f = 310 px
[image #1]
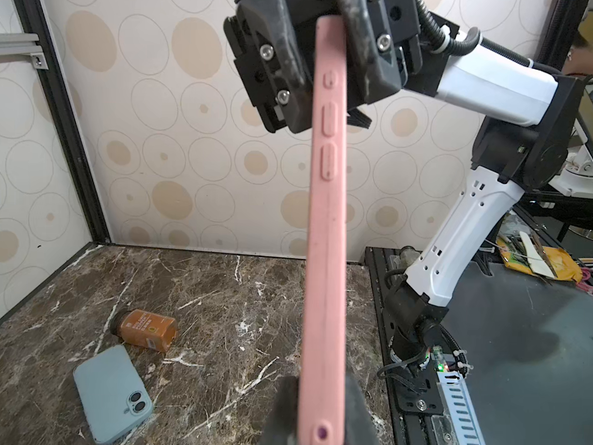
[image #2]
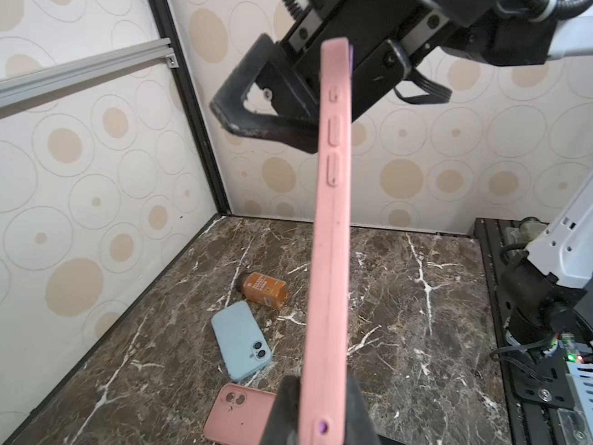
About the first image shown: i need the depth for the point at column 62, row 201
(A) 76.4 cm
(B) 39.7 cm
A
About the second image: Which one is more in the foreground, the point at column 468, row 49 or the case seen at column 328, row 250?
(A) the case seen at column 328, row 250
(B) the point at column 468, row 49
A
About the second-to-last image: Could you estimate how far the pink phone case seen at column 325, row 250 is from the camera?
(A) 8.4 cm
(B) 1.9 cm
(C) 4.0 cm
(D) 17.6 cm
A
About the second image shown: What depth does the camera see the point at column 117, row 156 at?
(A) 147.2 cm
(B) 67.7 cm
B
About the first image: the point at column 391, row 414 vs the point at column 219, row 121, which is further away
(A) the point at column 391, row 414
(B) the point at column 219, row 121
B
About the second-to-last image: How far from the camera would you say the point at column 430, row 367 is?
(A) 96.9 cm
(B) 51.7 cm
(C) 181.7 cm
B
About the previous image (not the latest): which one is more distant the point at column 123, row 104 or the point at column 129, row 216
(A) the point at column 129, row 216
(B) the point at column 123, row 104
A
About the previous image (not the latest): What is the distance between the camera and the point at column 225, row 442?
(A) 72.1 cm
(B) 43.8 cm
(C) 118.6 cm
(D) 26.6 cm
B
